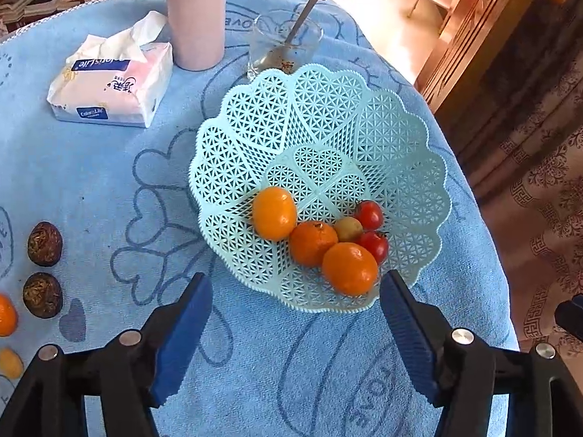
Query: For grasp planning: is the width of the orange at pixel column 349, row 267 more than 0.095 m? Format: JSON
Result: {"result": false}
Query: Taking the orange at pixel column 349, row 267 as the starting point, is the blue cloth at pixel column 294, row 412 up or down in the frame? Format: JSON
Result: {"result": "down"}
